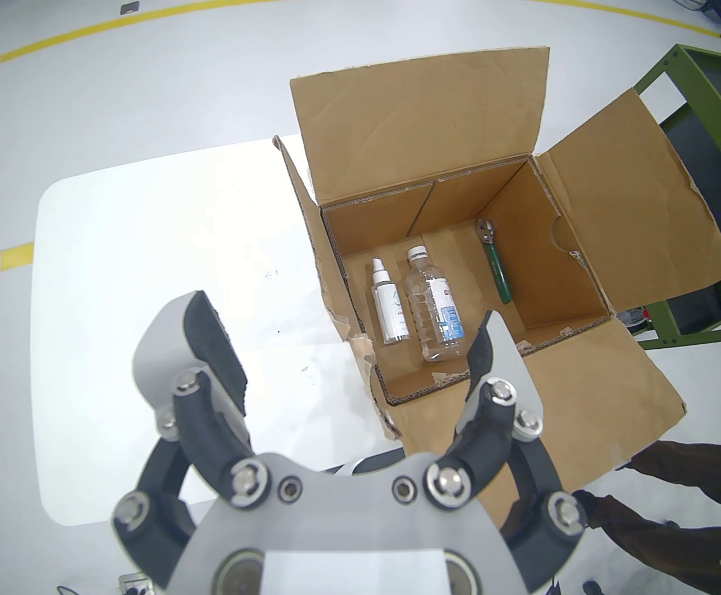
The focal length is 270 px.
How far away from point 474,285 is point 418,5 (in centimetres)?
213.9

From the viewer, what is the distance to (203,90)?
4.202 feet

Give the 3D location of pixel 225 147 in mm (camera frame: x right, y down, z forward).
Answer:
(-243, -293, 507)

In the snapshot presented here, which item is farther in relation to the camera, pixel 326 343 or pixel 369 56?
pixel 369 56

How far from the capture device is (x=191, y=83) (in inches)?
50.65

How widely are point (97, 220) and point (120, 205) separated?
4.6 cm

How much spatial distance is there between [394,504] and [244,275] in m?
0.446

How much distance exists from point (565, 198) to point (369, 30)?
182.6 centimetres

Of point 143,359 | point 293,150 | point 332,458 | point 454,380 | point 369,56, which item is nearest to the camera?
point 143,359

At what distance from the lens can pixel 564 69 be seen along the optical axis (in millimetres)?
1540

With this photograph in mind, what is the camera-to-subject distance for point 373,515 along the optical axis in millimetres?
55

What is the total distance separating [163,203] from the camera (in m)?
0.470

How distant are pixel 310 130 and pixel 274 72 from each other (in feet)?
4.988

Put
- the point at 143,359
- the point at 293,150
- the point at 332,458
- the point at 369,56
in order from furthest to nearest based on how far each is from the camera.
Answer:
the point at 369,56, the point at 293,150, the point at 332,458, the point at 143,359

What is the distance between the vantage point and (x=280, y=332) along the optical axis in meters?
0.434

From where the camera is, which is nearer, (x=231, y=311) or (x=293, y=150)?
(x=231, y=311)

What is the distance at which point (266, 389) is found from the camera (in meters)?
0.411

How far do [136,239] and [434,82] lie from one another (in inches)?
20.01

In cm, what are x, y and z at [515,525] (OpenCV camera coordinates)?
(4.5, 6.1, 6.8)

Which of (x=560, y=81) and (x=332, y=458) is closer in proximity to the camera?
(x=332, y=458)

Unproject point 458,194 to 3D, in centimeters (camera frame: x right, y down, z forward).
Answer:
(15.7, -15.3, 38.7)

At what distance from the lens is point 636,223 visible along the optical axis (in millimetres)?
282

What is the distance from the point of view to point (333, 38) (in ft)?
4.699
